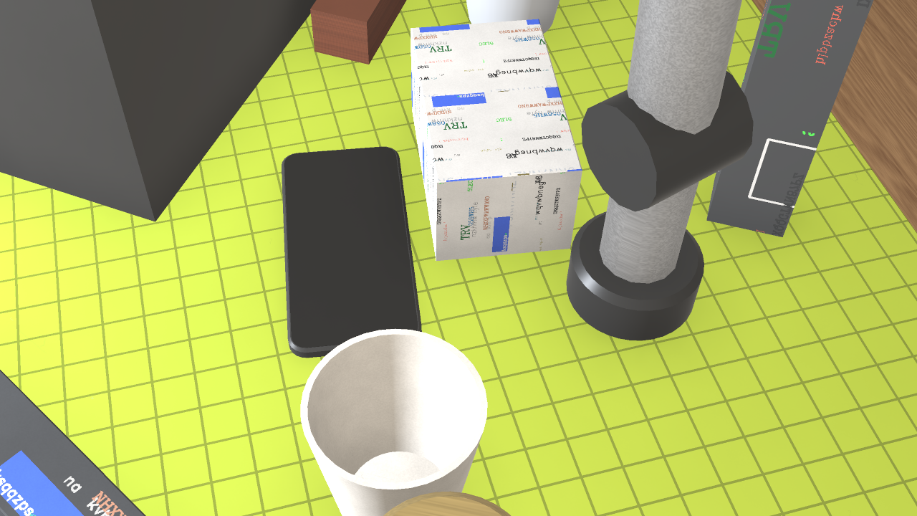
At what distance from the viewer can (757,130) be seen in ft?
1.945

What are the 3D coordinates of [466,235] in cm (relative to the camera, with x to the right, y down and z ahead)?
(0.5, -1.3, 61.7)

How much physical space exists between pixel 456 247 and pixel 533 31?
14.2 centimetres

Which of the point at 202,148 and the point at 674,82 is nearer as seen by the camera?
the point at 674,82

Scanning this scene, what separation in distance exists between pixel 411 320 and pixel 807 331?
0.217 metres

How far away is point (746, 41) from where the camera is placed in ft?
2.497

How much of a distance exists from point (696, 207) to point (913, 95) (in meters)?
1.206

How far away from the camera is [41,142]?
0.628m

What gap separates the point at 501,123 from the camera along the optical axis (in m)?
0.608

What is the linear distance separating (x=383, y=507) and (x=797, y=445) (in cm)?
22.6

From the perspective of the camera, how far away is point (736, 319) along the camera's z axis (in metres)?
0.610

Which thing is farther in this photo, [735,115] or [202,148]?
[202,148]

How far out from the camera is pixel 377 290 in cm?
60.7

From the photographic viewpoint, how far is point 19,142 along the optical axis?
0.636m

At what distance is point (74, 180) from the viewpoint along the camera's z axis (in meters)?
0.645

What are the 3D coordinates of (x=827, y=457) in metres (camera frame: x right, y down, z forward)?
(0.186, 0.101, 0.556)

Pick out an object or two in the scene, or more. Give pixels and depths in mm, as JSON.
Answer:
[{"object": "box", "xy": [493, 140], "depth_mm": 600}]

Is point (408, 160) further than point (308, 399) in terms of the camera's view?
Yes
